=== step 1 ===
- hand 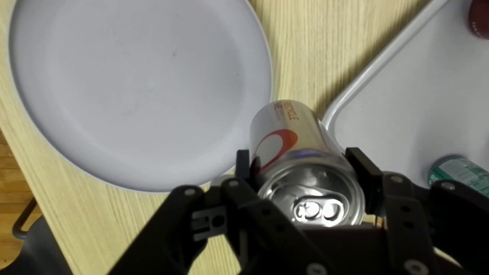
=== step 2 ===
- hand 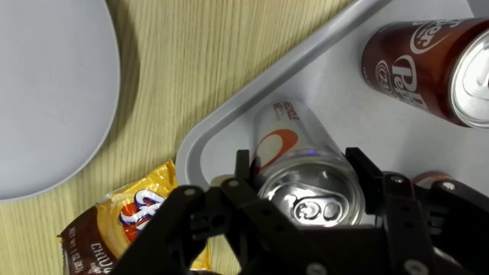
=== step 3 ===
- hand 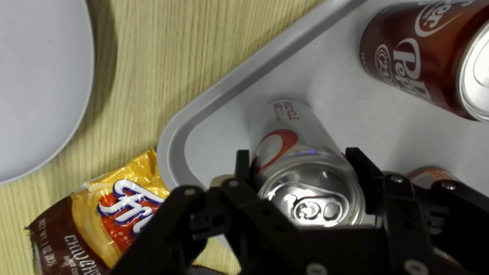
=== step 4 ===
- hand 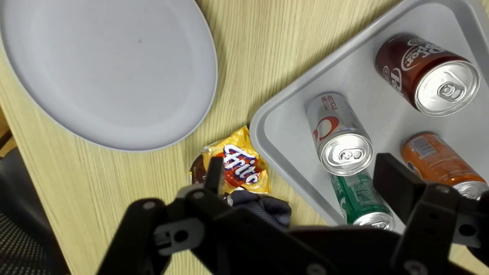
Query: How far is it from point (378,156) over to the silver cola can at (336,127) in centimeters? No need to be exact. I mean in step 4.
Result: Roughly 14 centimetres.
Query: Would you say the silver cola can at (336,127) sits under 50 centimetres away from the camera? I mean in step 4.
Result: yep
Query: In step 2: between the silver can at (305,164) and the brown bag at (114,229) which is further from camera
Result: It would be the brown bag.
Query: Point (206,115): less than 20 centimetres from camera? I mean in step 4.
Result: nope
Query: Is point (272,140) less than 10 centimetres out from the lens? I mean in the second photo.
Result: nope
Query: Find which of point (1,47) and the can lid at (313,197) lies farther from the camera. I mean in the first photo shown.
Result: My answer is point (1,47).
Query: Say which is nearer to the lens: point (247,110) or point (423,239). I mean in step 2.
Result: point (423,239)
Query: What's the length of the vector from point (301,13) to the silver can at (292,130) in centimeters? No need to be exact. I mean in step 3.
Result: Best guess: 10 centimetres.
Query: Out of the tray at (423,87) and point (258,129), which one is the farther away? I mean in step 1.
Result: The tray at (423,87) is further.
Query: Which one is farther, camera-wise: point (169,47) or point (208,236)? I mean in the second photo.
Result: Point (169,47) is further.
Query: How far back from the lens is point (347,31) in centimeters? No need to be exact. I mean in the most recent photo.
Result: It's about 33 centimetres away.
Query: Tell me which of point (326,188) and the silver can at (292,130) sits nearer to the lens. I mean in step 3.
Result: Point (326,188) is closer.
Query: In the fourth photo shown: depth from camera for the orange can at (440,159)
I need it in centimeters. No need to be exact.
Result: 35 centimetres from the camera.
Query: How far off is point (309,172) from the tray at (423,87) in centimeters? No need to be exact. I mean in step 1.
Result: Close to 24 centimetres.
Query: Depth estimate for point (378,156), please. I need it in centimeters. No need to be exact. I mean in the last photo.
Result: Somewhere near 16 centimetres.
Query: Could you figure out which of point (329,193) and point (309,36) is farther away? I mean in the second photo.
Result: It would be point (309,36).
